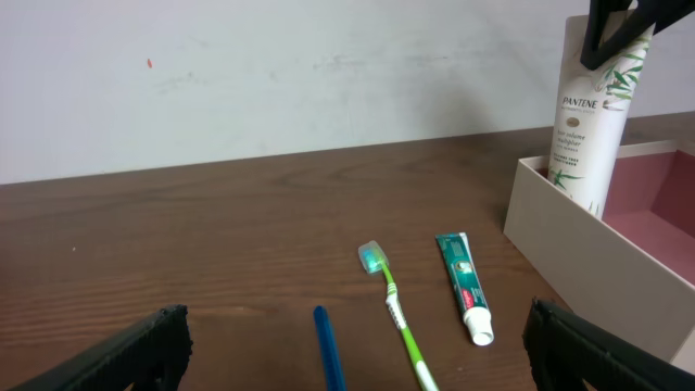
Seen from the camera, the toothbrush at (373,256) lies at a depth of 14.3 in.
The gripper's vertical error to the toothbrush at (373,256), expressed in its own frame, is 5.6 in down.
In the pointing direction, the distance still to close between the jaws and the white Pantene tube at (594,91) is 8.4 in.
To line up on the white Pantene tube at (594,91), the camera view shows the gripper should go up.
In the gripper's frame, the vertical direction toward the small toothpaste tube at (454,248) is down.
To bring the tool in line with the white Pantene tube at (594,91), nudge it right.
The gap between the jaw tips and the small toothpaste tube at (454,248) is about 11.1 in.
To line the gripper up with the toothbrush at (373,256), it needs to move 0.9 in right.
